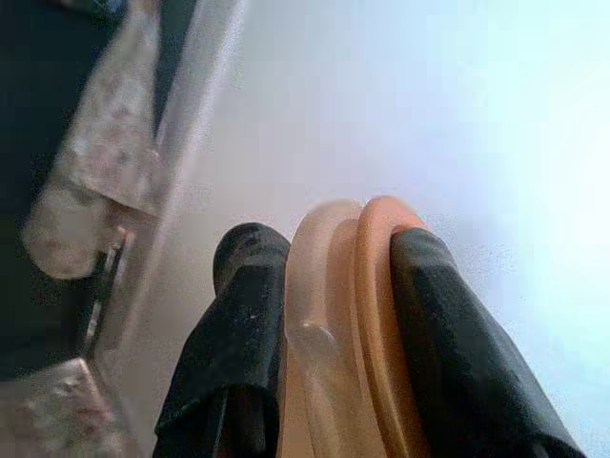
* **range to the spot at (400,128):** 0.40m
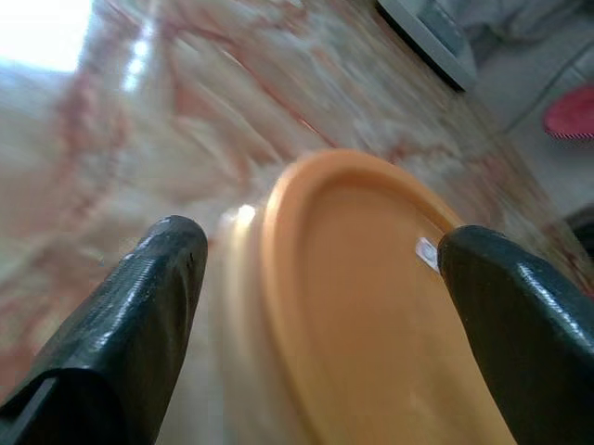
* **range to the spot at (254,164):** 0.20m
